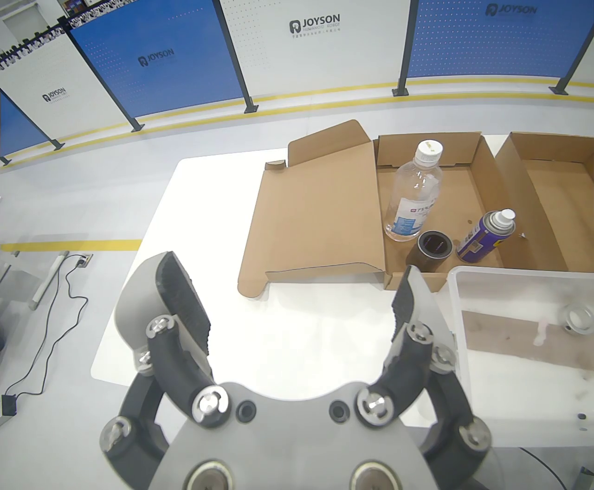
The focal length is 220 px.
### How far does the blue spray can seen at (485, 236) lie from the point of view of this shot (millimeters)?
314 millimeters

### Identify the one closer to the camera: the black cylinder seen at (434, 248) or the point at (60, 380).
the black cylinder seen at (434, 248)

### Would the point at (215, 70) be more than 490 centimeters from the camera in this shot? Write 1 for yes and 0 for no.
0

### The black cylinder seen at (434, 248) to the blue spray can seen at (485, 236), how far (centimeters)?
7.0 centimeters

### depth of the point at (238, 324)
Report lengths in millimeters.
400 millimeters

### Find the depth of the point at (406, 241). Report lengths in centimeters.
41.8 centimeters

